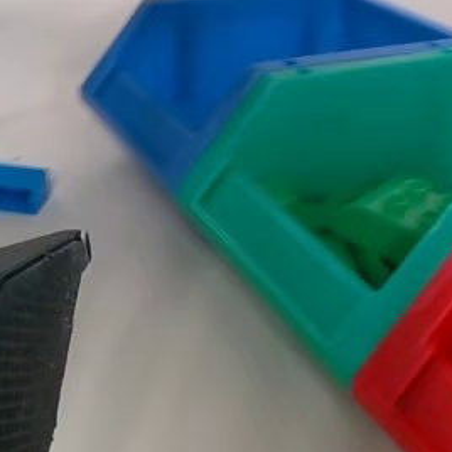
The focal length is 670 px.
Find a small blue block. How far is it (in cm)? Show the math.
Position in the image: (14, 189)
Endpoints: (5, 211), (10, 166)
Apparent span = √((10 - 5)² + (211 - 166)²) = 45 px
Physical span ≈ 2.1 cm
Distance from the camera = focal length × physical span / apparent span = 670 × 2.1 / 45 = 31.3 cm
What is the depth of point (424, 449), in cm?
18.1
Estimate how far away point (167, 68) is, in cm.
36.4
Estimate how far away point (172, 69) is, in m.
0.366
